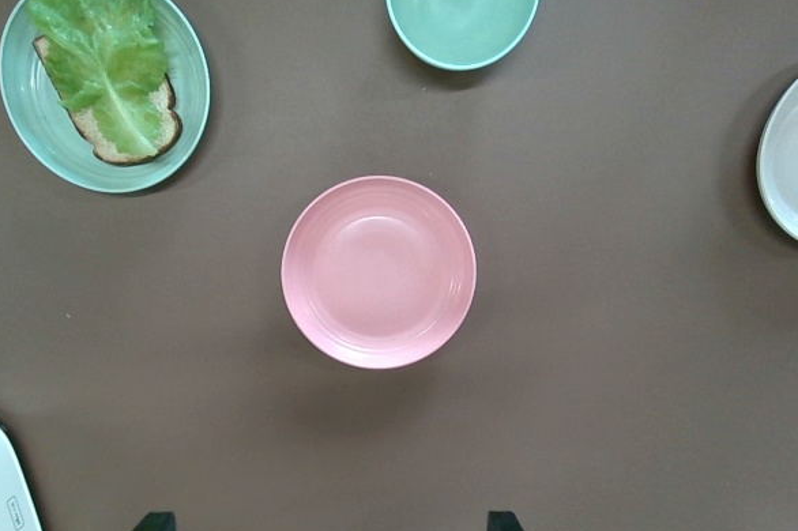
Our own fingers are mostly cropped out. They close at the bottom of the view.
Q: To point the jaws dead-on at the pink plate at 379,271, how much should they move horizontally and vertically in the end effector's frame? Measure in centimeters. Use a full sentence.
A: For the TCP to aim directly at the pink plate at 379,271, the required in-plane correction is 2.3 centimeters right and 8.3 centimeters up.
